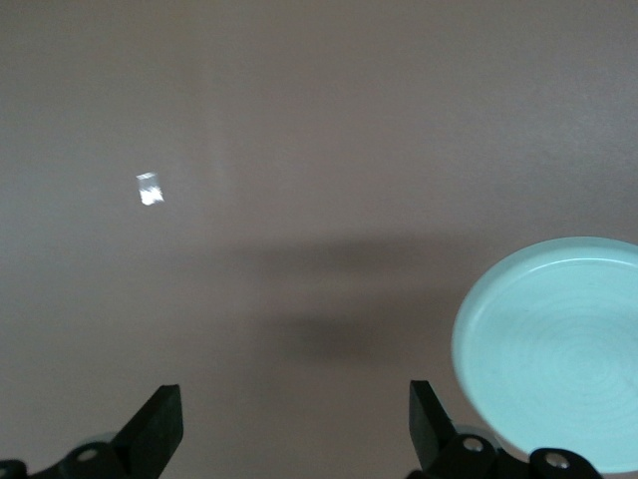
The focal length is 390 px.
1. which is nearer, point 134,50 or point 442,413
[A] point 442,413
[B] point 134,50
A
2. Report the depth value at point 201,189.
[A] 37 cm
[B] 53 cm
A
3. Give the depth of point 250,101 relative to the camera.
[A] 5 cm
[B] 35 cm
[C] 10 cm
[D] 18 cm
B
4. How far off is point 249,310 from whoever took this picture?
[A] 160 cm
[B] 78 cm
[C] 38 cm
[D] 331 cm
C
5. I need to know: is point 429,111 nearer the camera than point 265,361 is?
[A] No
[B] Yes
B
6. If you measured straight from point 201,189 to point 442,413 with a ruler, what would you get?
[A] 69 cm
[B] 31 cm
B
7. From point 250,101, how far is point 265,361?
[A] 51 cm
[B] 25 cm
B
